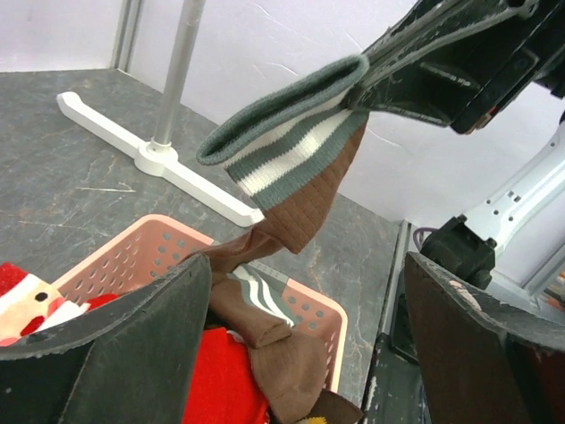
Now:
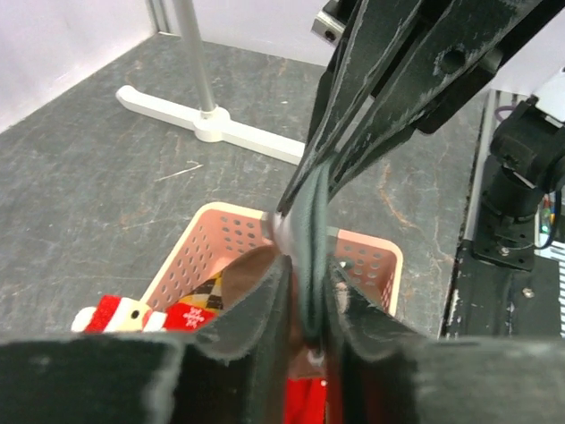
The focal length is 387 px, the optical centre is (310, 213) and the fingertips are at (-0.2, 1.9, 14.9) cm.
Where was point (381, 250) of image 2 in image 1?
[327, 309]
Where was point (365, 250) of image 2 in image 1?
[309, 305]
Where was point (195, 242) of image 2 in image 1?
[127, 249]
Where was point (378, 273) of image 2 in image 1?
[316, 333]
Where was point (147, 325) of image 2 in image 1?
[56, 312]
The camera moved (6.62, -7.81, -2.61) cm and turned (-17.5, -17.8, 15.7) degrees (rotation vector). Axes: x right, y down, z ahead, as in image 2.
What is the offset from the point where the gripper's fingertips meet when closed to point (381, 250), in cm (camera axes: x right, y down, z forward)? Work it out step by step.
In image 1: (327, 309)
Lens distortion: small
Without the rotation = (327, 309) rotated by (17.5, 17.8, -15.7) degrees = (461, 166)
Disparity in y = 166 - 250 = -84 px
Pixels from centre = 166 - 213 = -47 px
Depth = (focal length * move down - pixels from centre * move ahead) / disparity = (387 * (-7.81) - (-47) * (-2.61)) / (-84) = (-3022.47 - 122.67) / (-84) = -3145.14 / (-84) = 37.4 cm
Right of the camera = (x - centre x) * depth / focal length = (381 - 310) * 37.4 / 387 = 6.9 cm
Down from the camera = (y - centre y) * depth / focal length = (250 - 213) * 37.4 / 387 = 3.6 cm
Offset = (right, down, depth) - fingertips = (6.9, 3.6, 37.4) - (-0.2, 1.9, 14.9) = (7.1, 1.7, 22.5) cm
If I closed now, would that point be between the fingertips? no
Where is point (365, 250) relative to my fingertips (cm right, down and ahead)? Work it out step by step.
In image 1: (309, 305)
Lens distortion: small
Without the rotation = (309, 305) rotated by (17.5, 17.8, -15.7) degrees = (441, 167)
Disparity in y = 167 - 250 = -83 px
Pixels from centre = 167 - 213 = -46 px
Depth = (focal length * move down - pixels from centre * move ahead) / disparity = (387 * (-7.81) - (-46) * (-2.61)) / (-83) = (-3022.47 - 120.06) / (-83) = -3142.53 / (-83) = 37.9 cm
Right of the camera = (x - centre x) * depth / focal length = (365 - 310) * 37.9 / 387 = 5.4 cm
Down from the camera = (y - centre y) * depth / focal length = (250 - 213) * 37.9 / 387 = 3.6 cm
Offset = (right, down, depth) - fingertips = (5.4, 3.6, 37.9) - (-0.2, 1.9, 14.9) = (5.6, 1.7, 23.0) cm
If I closed now, would that point be between the fingertips? no
